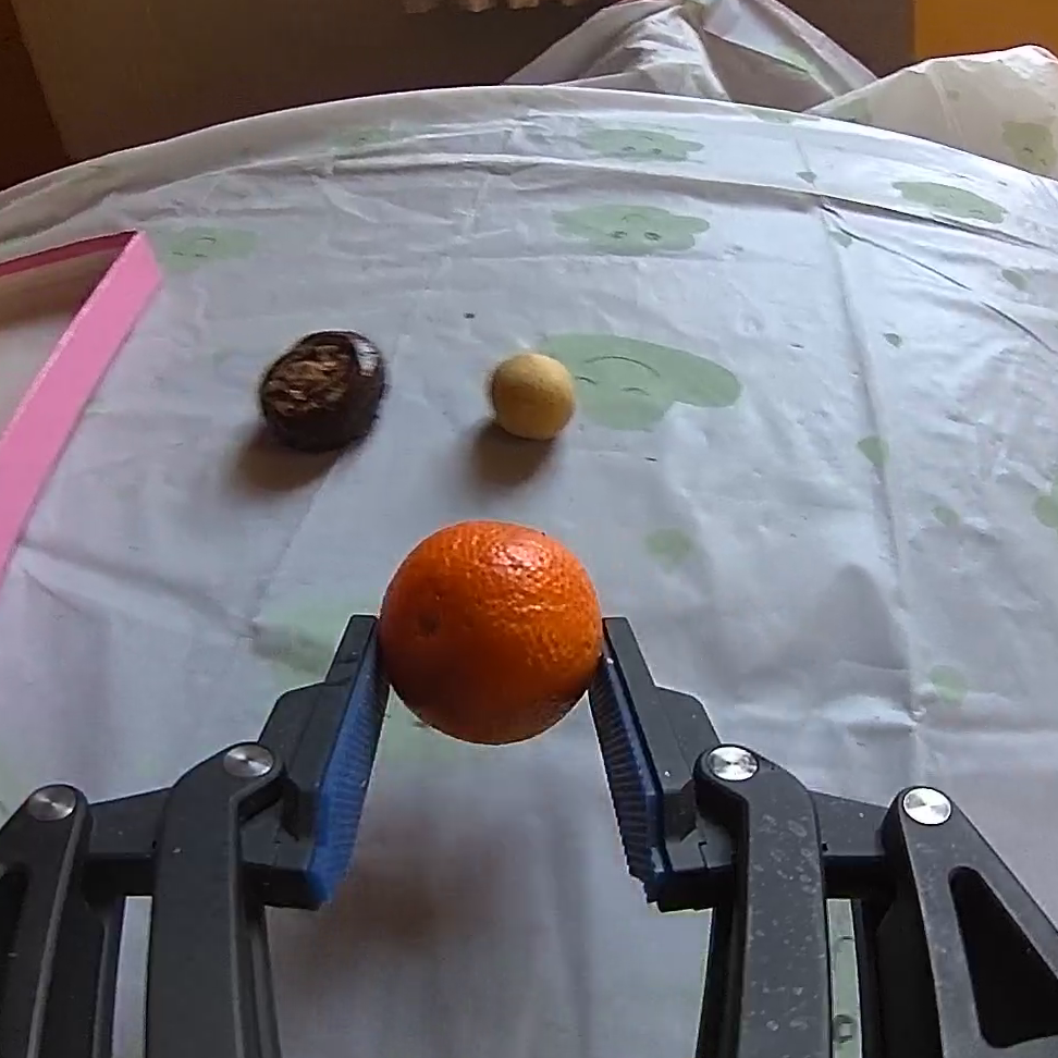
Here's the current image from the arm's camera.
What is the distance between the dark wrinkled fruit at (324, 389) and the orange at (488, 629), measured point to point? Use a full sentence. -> A straight line from the dark wrinkled fruit at (324, 389) to the orange at (488, 629) would be 12.2 cm long.
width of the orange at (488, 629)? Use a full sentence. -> The orange at (488, 629) is roughly 3.7 cm across.
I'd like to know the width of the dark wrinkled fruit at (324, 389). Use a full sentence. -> The real-world width of the dark wrinkled fruit at (324, 389) is close to 4.0 cm.
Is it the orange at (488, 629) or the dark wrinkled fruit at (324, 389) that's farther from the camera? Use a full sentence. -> Given the orange at (488, 629) and the dark wrinkled fruit at (324, 389), the farther one from the lens is the dark wrinkled fruit.
